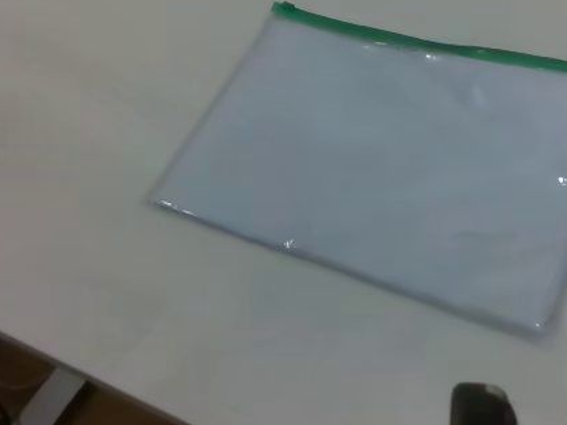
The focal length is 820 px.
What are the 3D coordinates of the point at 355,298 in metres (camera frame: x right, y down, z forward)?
(0.049, 0.058, 0.556)

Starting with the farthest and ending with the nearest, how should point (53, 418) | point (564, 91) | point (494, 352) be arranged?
point (53, 418)
point (564, 91)
point (494, 352)

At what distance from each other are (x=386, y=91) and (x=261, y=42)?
121 millimetres

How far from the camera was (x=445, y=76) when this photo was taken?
656 mm

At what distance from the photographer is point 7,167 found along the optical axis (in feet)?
2.183

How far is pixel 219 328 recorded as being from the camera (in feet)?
1.833

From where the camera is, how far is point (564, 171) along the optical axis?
59.0 centimetres

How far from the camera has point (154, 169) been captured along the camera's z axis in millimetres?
645

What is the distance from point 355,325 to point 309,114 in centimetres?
19.0

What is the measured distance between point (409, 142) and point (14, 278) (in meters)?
0.306

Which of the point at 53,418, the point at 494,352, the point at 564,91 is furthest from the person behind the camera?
the point at 53,418

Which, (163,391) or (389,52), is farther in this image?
(389,52)

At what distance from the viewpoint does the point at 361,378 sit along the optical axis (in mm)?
523

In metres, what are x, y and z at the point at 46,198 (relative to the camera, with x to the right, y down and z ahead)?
(-0.180, -0.011, 0.643)

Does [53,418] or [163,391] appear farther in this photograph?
[53,418]

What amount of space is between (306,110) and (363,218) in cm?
11.4

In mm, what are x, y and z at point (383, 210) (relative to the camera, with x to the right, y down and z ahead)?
(73, -1, 593)

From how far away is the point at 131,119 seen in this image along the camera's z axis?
2.222 ft

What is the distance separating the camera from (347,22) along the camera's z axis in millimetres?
705

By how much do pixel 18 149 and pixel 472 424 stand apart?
619 millimetres

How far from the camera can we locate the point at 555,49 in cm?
65.7

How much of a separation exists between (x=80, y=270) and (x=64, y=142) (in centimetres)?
12.4

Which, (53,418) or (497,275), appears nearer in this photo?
(497,275)
